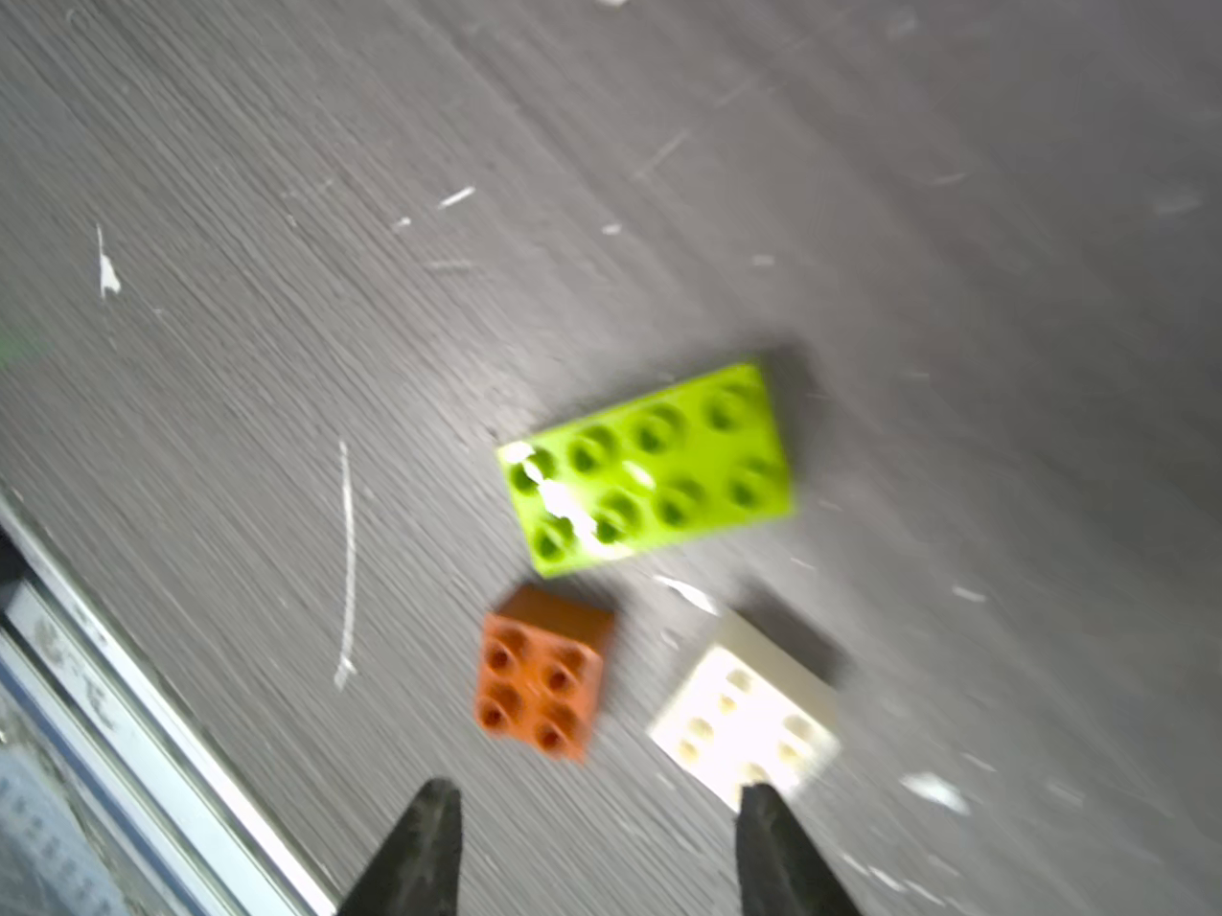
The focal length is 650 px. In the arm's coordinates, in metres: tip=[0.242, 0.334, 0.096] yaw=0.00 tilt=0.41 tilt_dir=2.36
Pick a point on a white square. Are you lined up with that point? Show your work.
White square: at (748, 722)
Going straight down, the gripper lands at: (729, 634)
Error right in the image ≈ 0.006 m
Error up in the image ≈ -0.018 m
Image right, in the arm's axes = (cos(yaw), sin(yaw)) = (cos(0.00), sin(0.00)) = (1.000, 0.000)
Image up, in the arm's axes = (-sin(yaw), cos(yaw)) = (0.000, 1.000)
Move = error right · image right + error up · image up = 0.006 · (1.000, 0.000) + (-0.018) · (0.000, 1.000) = (0.006, -0.018) m
Goal = tip + move = (0.242, 0.334) + (0.006, -0.018) = (0.248, 0.316) m
Length of the move = √(0.006² + (-0.018)²) = 0.019 m
Lined up (within 0.02 m)? 0.019 < 0.02, so yes
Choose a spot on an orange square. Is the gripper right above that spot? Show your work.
Orange square: at (545, 687)
Going straight down, the gripper lands at: (729, 634)
Error right in the image ≈ -0.043 m
Error up in the image ≈ -0.017 m
Image right, in the arm's axes = (cos(yaw), sin(yaw)) = (cos(0.00), sin(0.00)) = (1.000, 0.000)
Image up, in the arm's axes = (-sin(yaw), cos(yaw)) = (0.000, 1.000)
Move = error right · image right + error up · image up = -0.043 · (1.000, 0.000) + (-0.017) · (0.000, 1.000) = (-0.043, -0.017) m
Goal = tip + move = (0.242, 0.334) + (-0.043, -0.017) = (0.199, 0.317) m
Length of the move = √((-0.043)² + (-0.017)²) = 0.046 m
Lined up (within 0.02 m)? 0.046 ≥ 0.02, so no
